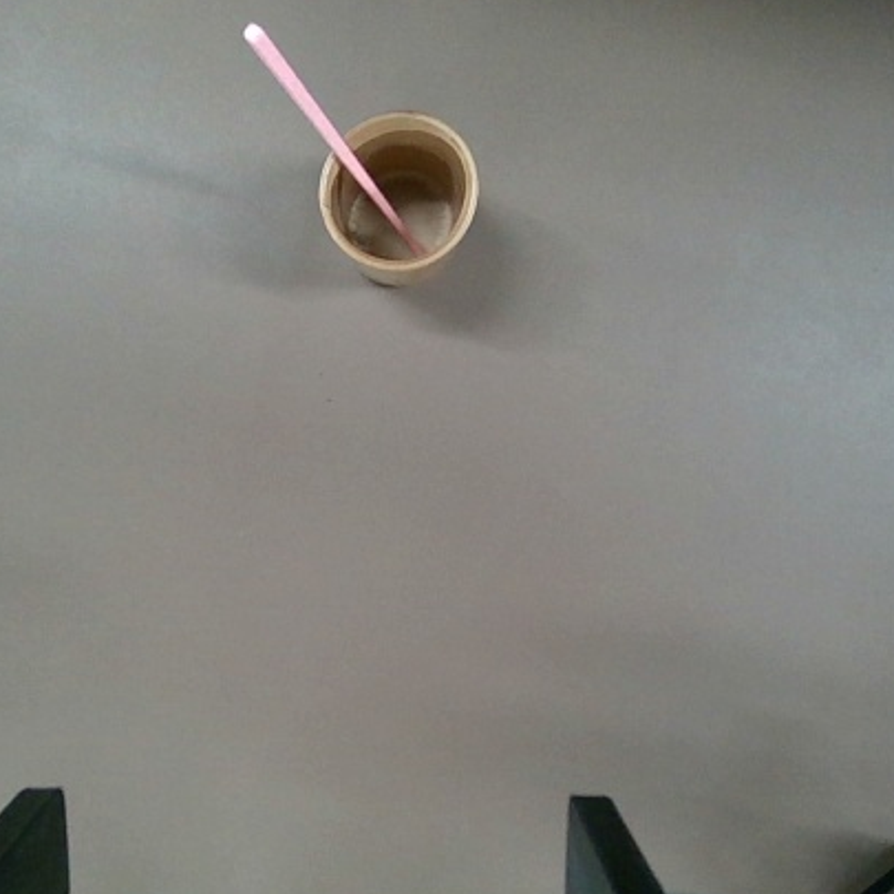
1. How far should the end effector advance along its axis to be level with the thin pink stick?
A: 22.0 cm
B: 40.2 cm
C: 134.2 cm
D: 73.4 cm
A
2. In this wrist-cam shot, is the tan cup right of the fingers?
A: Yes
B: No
A
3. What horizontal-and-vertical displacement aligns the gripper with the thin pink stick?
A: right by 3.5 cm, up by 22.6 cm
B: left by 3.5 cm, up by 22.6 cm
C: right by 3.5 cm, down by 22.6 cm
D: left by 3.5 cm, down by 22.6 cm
B
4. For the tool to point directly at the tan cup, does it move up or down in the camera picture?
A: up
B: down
A
